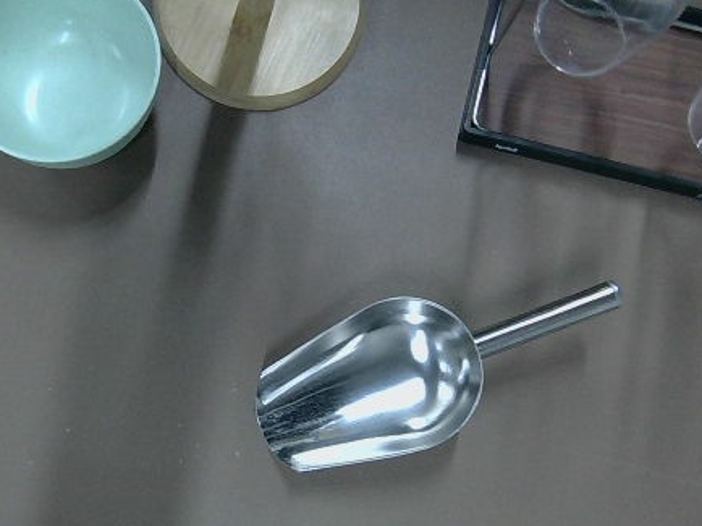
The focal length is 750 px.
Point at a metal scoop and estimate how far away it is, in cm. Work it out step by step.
Location: (389, 381)
Edges: (426, 300), (455, 432)
Size in pixels = sqrt((455 - 426)**2 + (432 - 300)**2) = 135 px
True size ~ 8.5 cm
Depth = focal length * true size / size in pixels = 750 * 8.5 / 135 = 47.2 cm
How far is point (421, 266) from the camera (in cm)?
51.8
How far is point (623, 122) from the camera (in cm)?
52.8
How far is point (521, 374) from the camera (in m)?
0.51
